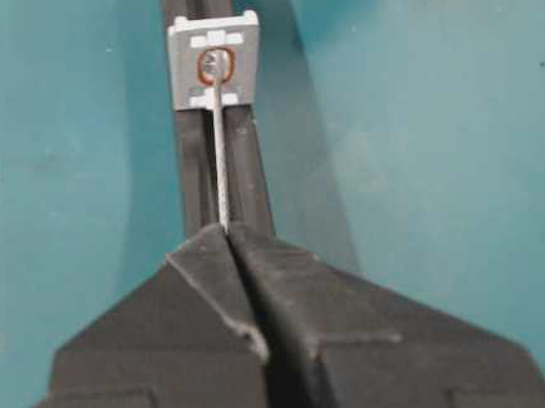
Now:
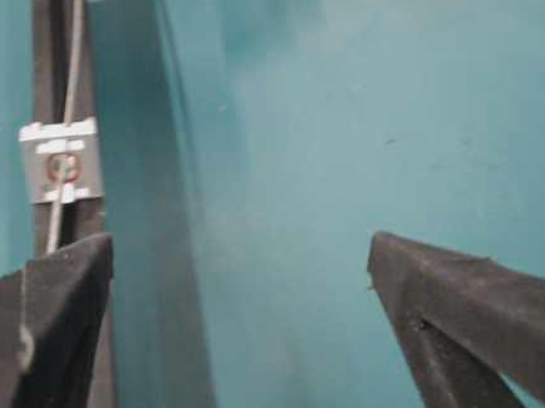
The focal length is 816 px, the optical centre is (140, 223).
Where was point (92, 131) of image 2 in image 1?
[253, 22]
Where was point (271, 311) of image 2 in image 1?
[428, 237]
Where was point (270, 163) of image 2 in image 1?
[413, 81]
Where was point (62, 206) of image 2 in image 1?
[207, 113]
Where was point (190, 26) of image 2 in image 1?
out of view
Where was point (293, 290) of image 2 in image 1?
[450, 214]
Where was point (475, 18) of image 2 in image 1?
out of view
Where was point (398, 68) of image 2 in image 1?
out of view
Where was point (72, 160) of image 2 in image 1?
[226, 57]
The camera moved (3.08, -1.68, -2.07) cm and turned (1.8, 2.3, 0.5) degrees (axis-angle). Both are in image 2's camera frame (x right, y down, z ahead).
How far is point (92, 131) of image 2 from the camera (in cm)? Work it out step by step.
Match in image 1: (253, 22)
Lens distortion: small
With the camera's turn undone = (253, 22) rotated by (-1.8, -2.3, -0.5) degrees = (217, 49)
Shift in x = 217 − 92 = 125 px
Pixels from centre = 217 − 140 = 77 px
Depth = (focal length × move right − pixels from centre × move ahead) / shift = (816 × 3.08 − 77 × (-2.07)) / 125 = (2513.28 − (-159.39)) / 125 = 2672.67 / 125 = 21.4 cm
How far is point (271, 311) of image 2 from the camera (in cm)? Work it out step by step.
Match in image 1: (428, 237)
Lens distortion: small
With the camera's turn undone = (428, 237) rotated by (-1.8, -2.3, -0.5) degrees = (392, 260)
Shift in x = 392 − 271 = 121 px
Pixels from centre = 392 − 140 = 252 px
Depth = (focal length × move right − pixels from centre × move ahead) / shift = (816 × 3.08 − 252 × (-2.07)) / 121 = (2513.28 − (-521.64)) / 121 = 3034.92 / 121 = 25.1 cm
